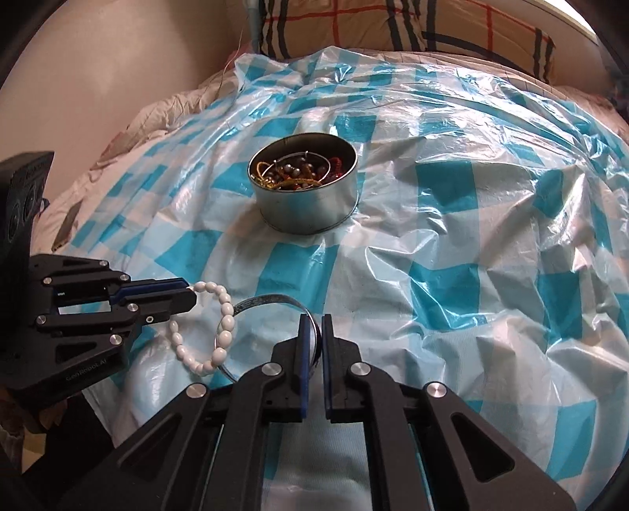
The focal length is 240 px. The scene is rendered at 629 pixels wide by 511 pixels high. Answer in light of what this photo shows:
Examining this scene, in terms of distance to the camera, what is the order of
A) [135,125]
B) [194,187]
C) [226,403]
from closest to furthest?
[226,403]
[194,187]
[135,125]

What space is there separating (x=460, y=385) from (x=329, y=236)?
14.3 cm

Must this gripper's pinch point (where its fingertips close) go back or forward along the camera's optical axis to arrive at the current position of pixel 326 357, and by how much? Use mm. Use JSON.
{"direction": "back", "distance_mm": 41}

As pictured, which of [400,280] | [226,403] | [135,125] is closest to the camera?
[226,403]

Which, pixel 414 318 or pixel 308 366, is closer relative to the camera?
pixel 308 366

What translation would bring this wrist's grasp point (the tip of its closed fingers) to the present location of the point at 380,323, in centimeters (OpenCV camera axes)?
(3.7, -0.1, 0.9)

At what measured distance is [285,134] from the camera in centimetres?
29.5

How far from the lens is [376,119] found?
26.8 cm

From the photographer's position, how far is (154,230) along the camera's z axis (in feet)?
0.71

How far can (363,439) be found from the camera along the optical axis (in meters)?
0.09

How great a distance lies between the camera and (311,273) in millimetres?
172

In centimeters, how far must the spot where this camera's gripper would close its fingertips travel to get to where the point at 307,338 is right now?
3.1

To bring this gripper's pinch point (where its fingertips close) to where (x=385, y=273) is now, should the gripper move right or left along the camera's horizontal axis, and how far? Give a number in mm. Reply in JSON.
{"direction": "right", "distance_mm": 45}

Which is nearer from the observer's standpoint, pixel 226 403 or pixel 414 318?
pixel 226 403

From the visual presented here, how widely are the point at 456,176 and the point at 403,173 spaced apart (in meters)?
0.06

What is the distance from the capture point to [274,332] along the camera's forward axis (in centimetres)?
14.7

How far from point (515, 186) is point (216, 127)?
448 mm

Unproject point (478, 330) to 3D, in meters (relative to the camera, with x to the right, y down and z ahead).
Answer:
(0.089, 0.036, 0.107)

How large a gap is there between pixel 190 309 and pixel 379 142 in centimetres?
25.3

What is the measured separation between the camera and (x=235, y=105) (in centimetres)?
41.2

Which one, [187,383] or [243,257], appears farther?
[243,257]

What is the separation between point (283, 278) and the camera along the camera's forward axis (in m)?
0.17

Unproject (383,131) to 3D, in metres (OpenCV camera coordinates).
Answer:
(0.081, -0.160, 0.253)

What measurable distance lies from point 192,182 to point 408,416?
0.32 metres

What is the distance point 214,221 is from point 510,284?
25.8 centimetres

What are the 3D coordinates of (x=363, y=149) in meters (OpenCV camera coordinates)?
(0.054, -0.132, 0.253)

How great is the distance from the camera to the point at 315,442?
0.308 ft
